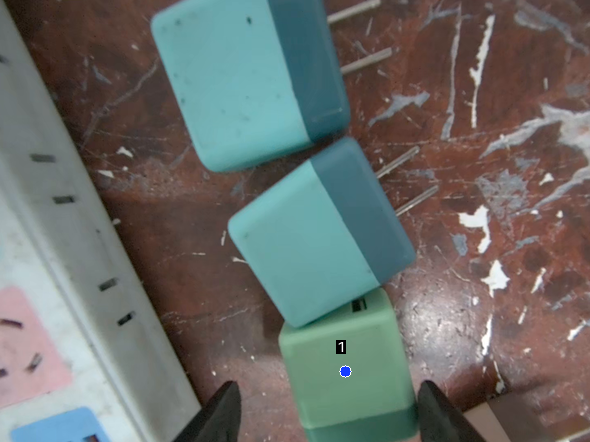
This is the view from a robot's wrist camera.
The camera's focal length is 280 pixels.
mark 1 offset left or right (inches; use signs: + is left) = -0.2
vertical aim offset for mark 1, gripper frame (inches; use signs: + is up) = 0.4
